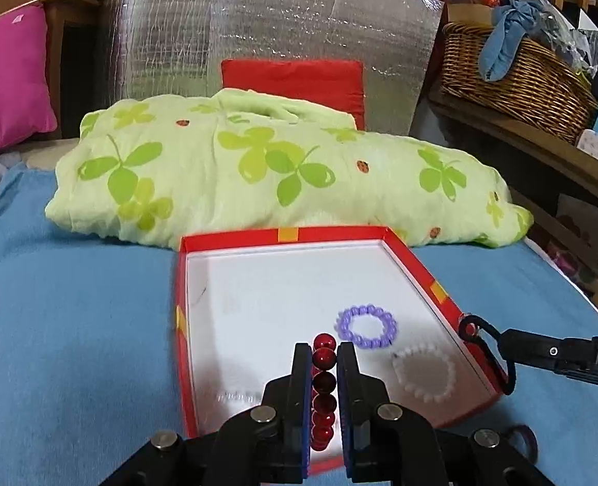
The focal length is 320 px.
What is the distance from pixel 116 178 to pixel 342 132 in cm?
32.1

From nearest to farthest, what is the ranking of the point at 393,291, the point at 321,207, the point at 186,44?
the point at 393,291, the point at 321,207, the point at 186,44

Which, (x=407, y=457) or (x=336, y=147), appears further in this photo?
(x=336, y=147)

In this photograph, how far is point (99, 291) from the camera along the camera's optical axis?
0.962 ft

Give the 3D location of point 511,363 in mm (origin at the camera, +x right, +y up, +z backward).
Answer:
(138, -76, -161)

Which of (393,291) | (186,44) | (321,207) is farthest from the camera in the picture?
(186,44)

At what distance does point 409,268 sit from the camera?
0.374m

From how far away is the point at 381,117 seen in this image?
955 mm

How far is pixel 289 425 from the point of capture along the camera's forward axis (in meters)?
0.074

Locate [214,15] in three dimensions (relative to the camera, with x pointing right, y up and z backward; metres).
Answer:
(-0.252, 0.658, -0.716)

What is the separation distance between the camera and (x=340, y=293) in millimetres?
334

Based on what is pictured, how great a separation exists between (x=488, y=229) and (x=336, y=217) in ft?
0.907

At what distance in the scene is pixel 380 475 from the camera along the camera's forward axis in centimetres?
6.1

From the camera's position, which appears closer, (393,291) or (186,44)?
(393,291)

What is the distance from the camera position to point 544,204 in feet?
2.580

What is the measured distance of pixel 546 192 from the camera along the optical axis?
78.4 cm

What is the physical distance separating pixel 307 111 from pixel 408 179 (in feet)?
1.197

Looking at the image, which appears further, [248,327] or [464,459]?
[248,327]

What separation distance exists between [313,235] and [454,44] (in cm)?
75.0

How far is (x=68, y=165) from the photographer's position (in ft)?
1.049

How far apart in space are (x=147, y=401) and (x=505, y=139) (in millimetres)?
899

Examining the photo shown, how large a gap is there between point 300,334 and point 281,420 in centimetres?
20.7

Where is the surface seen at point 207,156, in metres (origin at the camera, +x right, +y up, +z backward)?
(-0.112, 0.107, -0.368)
